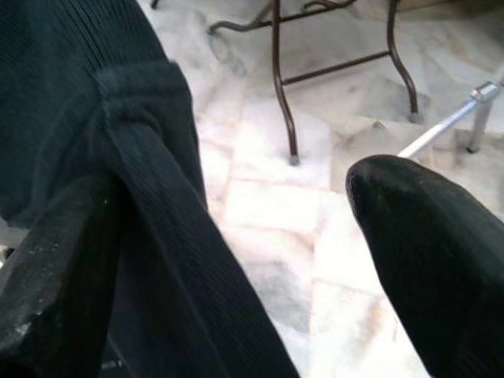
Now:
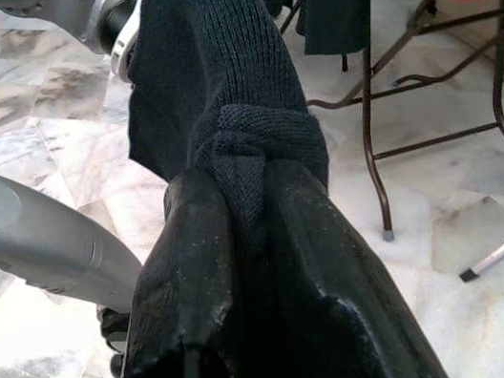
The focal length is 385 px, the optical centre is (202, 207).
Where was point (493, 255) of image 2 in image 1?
hidden
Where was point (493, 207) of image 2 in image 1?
[381, 131]
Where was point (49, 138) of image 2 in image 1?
out of view
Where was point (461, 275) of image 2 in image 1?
hidden
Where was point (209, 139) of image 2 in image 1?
on the gripper
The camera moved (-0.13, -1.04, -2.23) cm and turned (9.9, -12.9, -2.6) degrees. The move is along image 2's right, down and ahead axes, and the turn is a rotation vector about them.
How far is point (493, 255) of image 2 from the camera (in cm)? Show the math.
Same point in image 1: hidden, so can't triangulate
Estimated depth ≈ 96.8 cm
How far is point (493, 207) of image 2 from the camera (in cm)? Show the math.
Same point in image 1: (381, 131)
Lens distortion: small
With the camera's turn undone = (381, 131) rotated by (-9.9, 12.9, 2.6) degrees = (499, 204)
Disparity in x = 499 - 493 = 6 px, too small to triangulate
Estimated depth ≈ 107.8 cm
